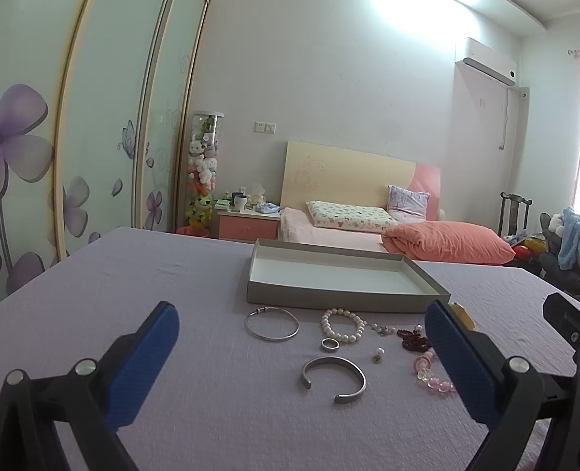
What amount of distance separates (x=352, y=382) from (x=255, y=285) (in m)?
0.193

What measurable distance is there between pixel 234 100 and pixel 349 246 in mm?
1540

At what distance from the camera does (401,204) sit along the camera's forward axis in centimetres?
245.5

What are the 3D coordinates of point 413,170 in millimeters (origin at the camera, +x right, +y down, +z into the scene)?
(1136, -595, 2535)

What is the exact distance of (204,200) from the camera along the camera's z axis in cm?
226.6

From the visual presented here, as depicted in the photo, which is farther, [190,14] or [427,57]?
[427,57]

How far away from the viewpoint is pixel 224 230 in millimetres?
2200

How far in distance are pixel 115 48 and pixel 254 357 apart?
52.96 inches

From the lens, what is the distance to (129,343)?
80mm

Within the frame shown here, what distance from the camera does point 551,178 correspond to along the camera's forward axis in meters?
2.097

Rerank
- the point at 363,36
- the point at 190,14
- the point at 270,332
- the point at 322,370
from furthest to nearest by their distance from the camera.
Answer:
the point at 363,36 > the point at 190,14 > the point at 270,332 > the point at 322,370

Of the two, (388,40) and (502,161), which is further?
(502,161)

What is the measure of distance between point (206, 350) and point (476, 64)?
3.335 meters

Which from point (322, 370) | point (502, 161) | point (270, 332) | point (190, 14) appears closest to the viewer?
point (322, 370)

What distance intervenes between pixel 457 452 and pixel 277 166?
243.3 cm

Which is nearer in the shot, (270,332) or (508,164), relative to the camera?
(270,332)

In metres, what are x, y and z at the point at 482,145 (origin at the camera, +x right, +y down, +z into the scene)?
(2.077, -0.952, 2.614)

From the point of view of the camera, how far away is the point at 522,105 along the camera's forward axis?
8.090ft

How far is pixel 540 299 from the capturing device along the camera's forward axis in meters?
0.511

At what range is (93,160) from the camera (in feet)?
3.387

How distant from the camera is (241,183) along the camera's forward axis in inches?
97.35

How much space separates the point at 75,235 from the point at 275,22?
7.573 feet

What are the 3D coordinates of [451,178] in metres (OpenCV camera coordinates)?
(1.638, -0.567, 2.667)
